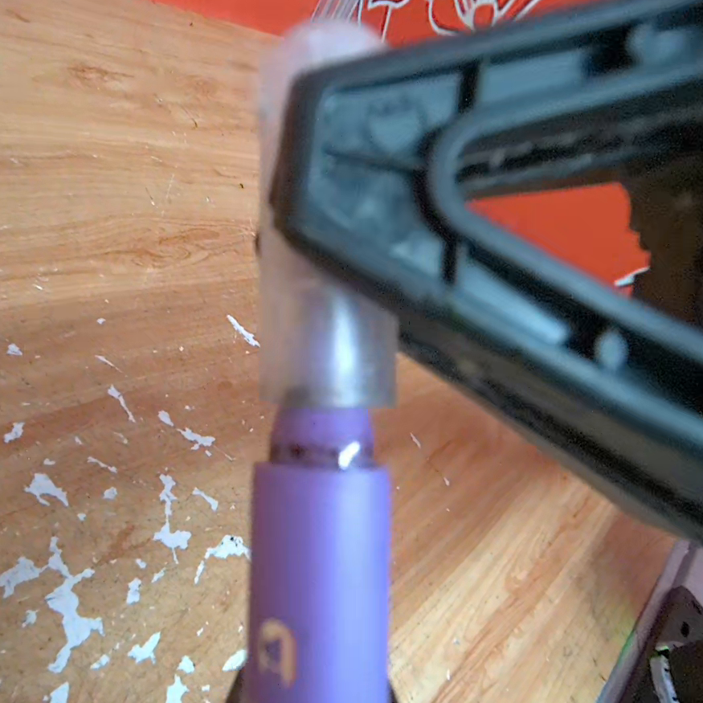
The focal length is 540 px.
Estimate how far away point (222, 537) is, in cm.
26.7
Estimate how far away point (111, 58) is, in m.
0.474
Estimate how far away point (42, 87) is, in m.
0.403
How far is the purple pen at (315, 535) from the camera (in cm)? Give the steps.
Actual span ≈ 1.4 cm
Edges: (252, 535), (390, 537)
Span in the image = sqrt((390 - 252)^2 + (537 - 535)^2) = 138 px
Distance = focal length * actual span / span in the image = 540 * 1.4 / 138 = 5.5 cm
